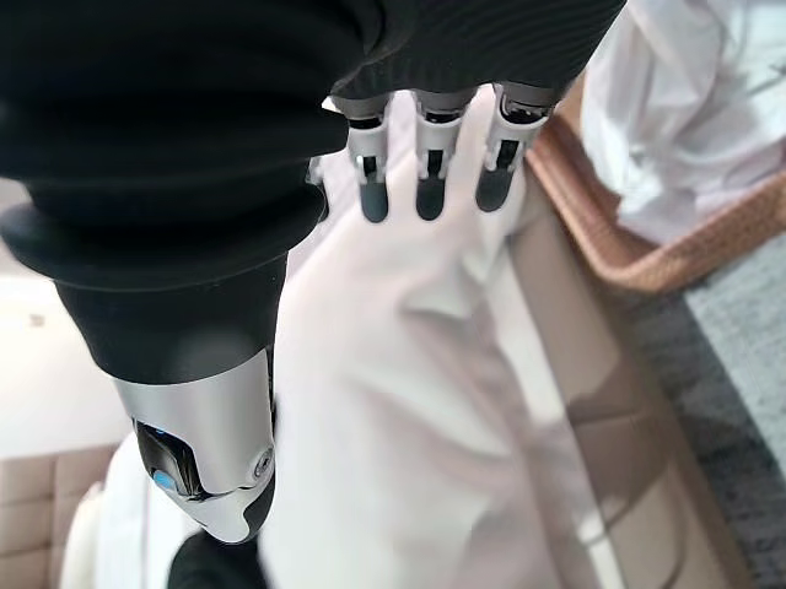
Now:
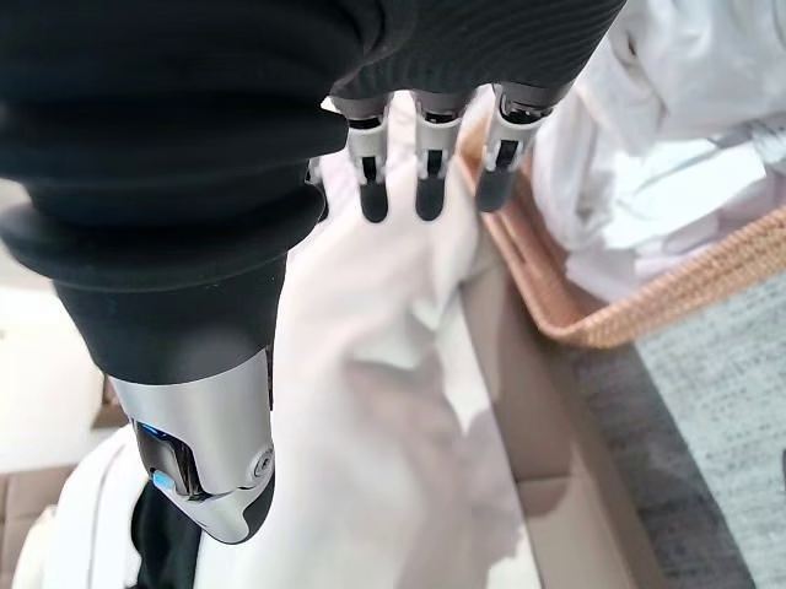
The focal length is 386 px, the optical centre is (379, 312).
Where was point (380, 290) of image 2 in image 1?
[427, 242]
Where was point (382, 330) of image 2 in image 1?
[432, 281]
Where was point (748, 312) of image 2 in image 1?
out of view
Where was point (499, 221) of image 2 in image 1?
[547, 170]
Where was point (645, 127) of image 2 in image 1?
[705, 56]
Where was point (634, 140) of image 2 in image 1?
[693, 71]
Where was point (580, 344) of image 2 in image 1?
[636, 286]
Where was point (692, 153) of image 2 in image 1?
[754, 82]
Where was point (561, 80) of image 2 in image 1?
on the gripper
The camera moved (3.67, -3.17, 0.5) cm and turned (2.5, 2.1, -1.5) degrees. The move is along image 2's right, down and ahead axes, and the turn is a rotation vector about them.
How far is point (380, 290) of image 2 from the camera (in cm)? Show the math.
Match in image 1: (427, 242)
Lens distortion: small
With the camera's turn undone = (427, 242) rotated by (-2.5, -2.1, 1.5) degrees = (414, 261)
Disparity in x = 414 − 380 = 34 px
Pixels from centre = 414 − 379 = 35 px
Depth = (focal length × move right − pixels from centre × move ahead) ÷ disparity = (386 × 3.67 − 35 × 0.5) ÷ 34 = (1416.62 − 17.5) ÷ 34 = 1399.12 ÷ 34 = 41.2 cm
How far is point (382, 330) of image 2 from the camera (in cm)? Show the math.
Match in image 1: (432, 281)
Lens distortion: small
With the camera's turn undone = (432, 281) rotated by (-2.5, -2.1, 1.5) degrees = (418, 299)
Disparity in x = 418 − 382 = 36 px
Pixels from centre = 418 − 379 = 39 px
Depth = (focal length × move right − pixels from centre × move ahead) ÷ disparity = (386 × 3.67 − 39 × 0.5) ÷ 36 = (1416.62 − 19.5) ÷ 36 = 1397.12 ÷ 36 = 38.8 cm
